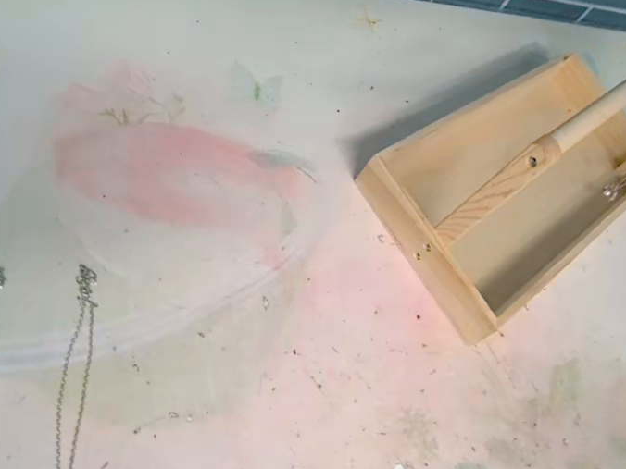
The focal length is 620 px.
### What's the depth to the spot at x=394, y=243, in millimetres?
480 millimetres

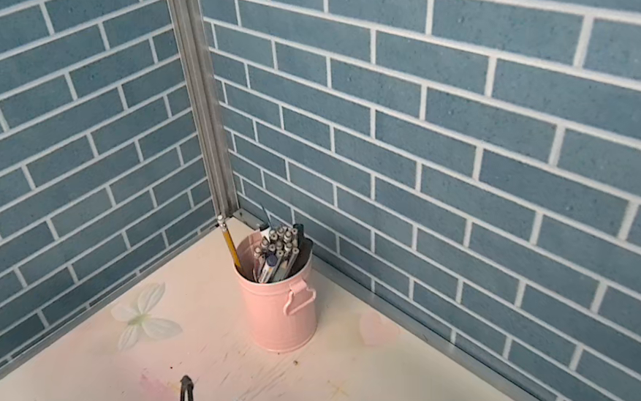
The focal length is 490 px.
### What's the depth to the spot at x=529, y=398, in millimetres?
582 millimetres

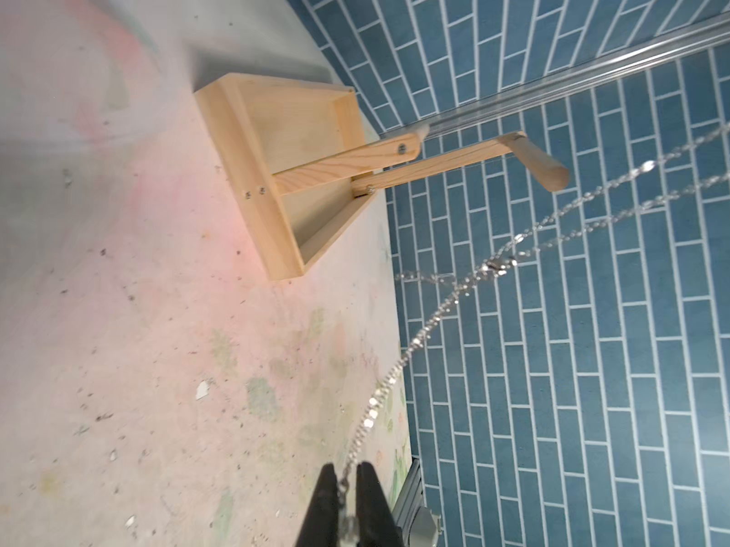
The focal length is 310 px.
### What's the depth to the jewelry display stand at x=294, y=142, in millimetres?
356 millimetres

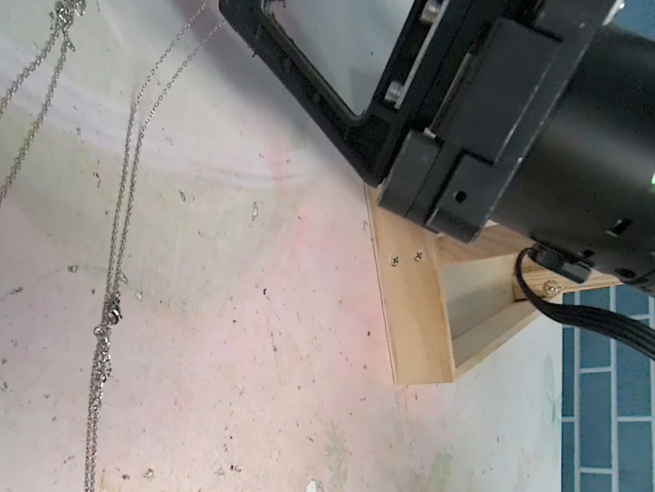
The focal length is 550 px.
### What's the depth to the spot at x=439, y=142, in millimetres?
173 millimetres

